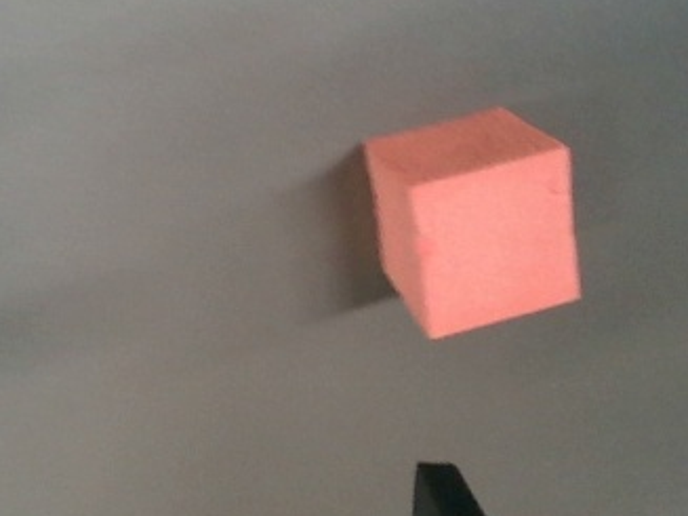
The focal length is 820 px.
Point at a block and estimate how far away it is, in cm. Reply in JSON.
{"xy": [474, 190], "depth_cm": 28.4}
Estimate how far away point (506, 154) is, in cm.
28.8
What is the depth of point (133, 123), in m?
0.322
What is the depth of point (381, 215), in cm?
33.8
